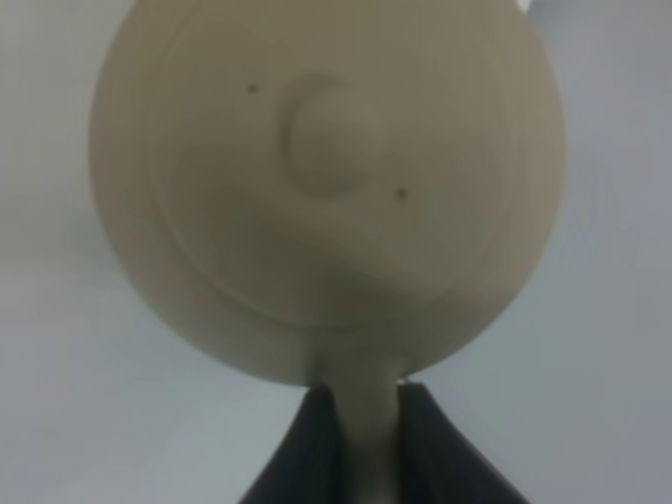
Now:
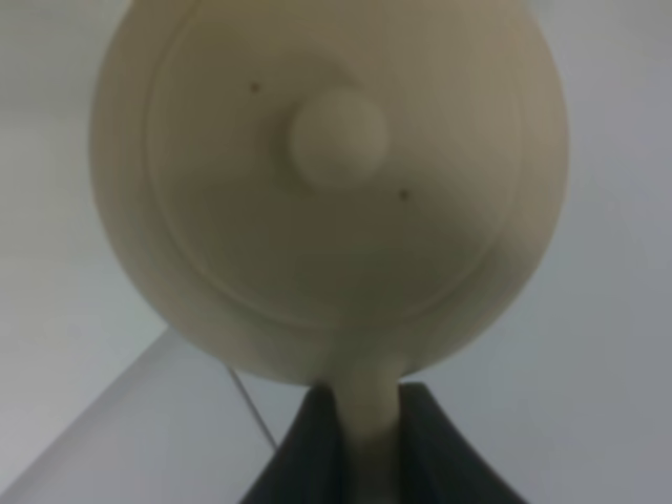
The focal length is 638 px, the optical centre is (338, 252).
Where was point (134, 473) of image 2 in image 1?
out of view
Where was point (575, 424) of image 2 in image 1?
out of view
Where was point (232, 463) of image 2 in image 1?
hidden
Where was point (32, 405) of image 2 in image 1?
[247, 463]
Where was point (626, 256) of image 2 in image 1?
out of view
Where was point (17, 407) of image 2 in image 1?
[233, 467]
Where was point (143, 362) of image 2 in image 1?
hidden
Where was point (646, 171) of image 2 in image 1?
out of view
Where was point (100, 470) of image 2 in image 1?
out of view
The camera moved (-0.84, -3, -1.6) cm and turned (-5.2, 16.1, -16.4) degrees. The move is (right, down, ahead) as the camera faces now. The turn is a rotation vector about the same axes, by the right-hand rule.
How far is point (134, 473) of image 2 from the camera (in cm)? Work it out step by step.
In image 1: out of view, so can't triangulate
Estimated depth ≈ 37.2 cm
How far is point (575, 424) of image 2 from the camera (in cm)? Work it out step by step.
In image 1: out of view, so can't triangulate
Estimated depth ≈ 32.6 cm
